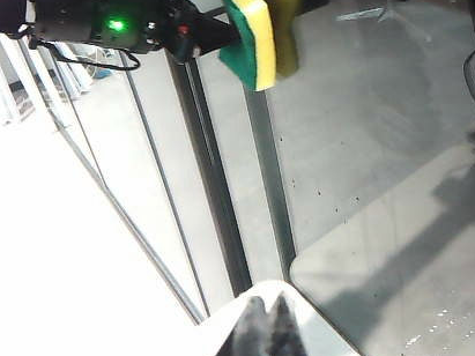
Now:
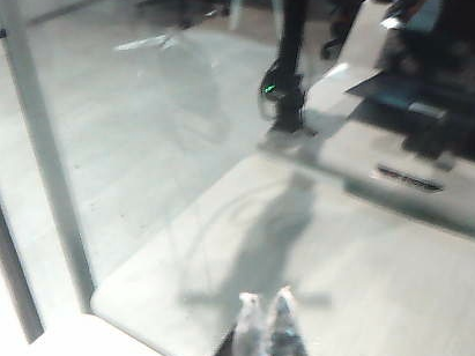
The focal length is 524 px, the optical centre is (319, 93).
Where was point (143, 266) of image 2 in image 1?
[339, 245]
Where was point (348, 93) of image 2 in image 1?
out of view
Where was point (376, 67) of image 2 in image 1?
out of view
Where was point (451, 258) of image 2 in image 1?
out of view
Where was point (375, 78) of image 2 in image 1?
out of view
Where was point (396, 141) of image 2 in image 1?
out of view
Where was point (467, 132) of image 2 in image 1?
out of view
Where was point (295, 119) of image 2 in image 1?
out of view
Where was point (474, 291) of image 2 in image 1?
out of view
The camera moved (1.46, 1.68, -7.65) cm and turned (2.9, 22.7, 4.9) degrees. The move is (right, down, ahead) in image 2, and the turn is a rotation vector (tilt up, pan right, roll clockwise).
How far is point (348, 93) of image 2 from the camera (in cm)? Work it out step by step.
Same point in image 1: out of view, so can't triangulate
Depth by eye ≈ 134.7 cm
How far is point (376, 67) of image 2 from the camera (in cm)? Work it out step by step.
Same point in image 1: out of view, so can't triangulate
Depth by eye ≈ 145.6 cm
